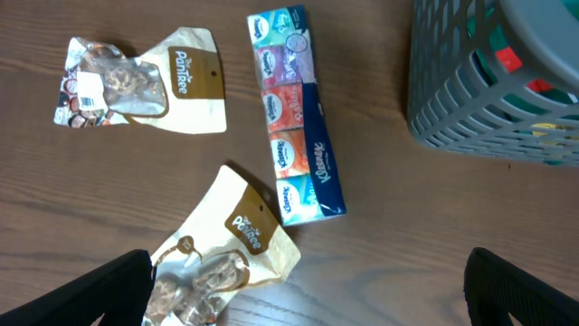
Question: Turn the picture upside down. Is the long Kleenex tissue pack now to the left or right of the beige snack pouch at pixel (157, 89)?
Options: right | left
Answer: left

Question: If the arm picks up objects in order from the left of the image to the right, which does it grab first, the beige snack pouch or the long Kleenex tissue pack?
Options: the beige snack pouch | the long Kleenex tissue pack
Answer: the beige snack pouch

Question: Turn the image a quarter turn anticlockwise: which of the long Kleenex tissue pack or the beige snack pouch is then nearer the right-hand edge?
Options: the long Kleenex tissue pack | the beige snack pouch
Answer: the long Kleenex tissue pack

